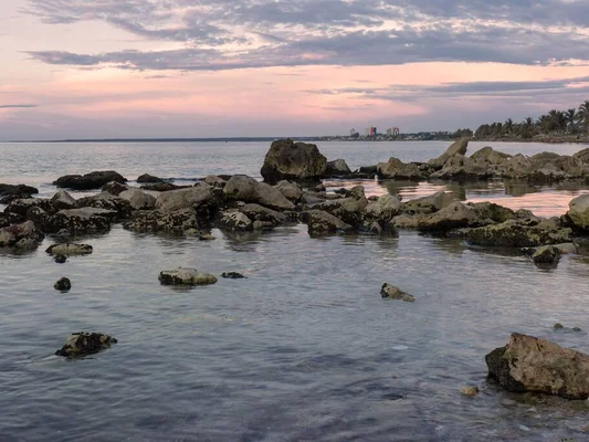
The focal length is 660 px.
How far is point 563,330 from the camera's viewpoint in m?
12.6

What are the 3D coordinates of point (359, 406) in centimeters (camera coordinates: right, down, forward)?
(88, 251, 902)

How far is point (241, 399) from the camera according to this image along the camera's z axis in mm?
9232

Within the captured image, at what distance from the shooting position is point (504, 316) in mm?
13703

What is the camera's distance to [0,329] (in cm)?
1275

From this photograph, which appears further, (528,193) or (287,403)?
(528,193)

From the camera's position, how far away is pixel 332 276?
1836cm

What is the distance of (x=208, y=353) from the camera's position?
11322 millimetres

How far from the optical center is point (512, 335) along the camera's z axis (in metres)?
10.1

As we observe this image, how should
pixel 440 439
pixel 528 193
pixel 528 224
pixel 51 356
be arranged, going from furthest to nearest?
1. pixel 528 193
2. pixel 528 224
3. pixel 51 356
4. pixel 440 439

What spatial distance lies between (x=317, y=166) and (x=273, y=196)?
32.2 meters

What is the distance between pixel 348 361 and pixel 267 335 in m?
2.08

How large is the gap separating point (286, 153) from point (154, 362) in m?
55.6

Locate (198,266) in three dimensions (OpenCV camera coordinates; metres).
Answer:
(-2.88, 1.38, 19.86)

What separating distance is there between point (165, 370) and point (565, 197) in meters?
40.0

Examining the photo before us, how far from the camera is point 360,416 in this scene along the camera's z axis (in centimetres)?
868

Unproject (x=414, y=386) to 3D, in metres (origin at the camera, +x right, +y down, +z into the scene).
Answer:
(1.77, 2.42, 9.77)

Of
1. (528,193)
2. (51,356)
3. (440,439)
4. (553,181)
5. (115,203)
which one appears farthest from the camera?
(553,181)

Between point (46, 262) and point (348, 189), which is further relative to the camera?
point (348, 189)

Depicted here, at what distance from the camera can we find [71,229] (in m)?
28.6

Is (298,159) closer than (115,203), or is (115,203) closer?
(115,203)

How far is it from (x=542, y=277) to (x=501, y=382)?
9.08 m

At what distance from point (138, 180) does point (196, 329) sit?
2064 inches
